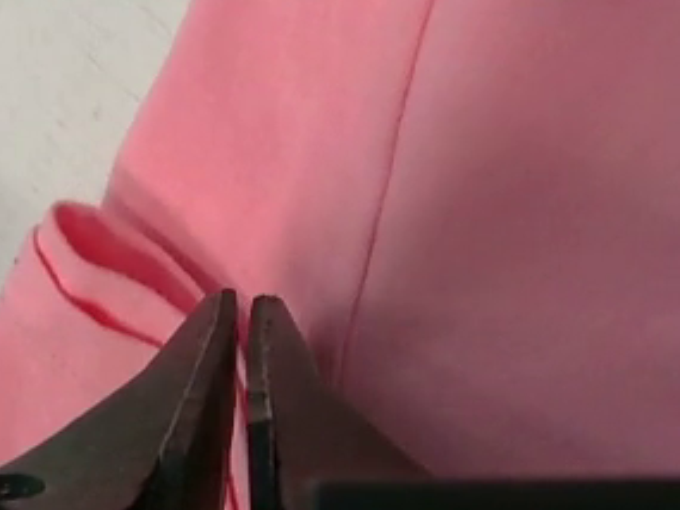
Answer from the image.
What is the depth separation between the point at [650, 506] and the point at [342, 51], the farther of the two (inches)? 4.3 inches.
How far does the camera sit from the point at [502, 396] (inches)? 5.2 inches.
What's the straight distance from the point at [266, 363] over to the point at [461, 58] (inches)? 2.0 inches.
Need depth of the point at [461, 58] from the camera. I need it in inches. 5.1 inches.
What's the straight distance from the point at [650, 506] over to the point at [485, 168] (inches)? 3.8 inches.
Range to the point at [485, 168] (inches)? 5.1 inches.
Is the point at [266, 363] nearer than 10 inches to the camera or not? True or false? True.
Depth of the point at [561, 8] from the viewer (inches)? 4.8 inches.
